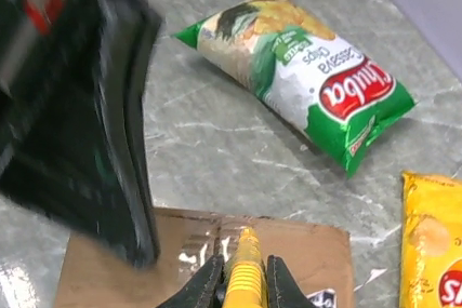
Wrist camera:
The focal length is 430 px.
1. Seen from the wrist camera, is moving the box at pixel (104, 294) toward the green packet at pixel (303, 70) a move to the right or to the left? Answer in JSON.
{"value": "right"}
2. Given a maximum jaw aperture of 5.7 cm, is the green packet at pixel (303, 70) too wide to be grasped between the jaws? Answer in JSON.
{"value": true}
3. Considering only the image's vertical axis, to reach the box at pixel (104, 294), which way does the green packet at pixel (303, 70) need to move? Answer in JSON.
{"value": "down"}
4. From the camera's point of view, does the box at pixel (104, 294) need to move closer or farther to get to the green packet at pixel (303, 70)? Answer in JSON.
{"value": "farther"}
